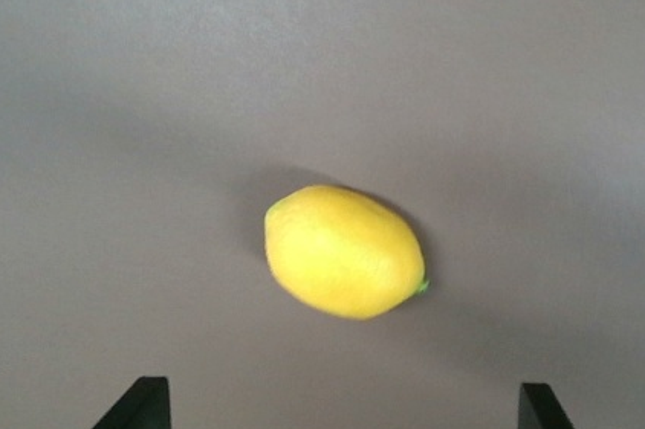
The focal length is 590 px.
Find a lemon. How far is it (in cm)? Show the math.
Location: (341, 252)
Edge pixels: (309, 187), (374, 315)
Size in the image = √((374 − 309)² + (315 − 187)²) = 144 px
Physical size ≈ 7.4 cm
Depth = focal length × physical size / size in the image = 590 × 7.4 / 144 = 30.3 cm
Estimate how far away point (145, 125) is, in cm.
33.7
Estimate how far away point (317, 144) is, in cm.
33.7
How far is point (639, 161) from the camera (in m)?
0.334
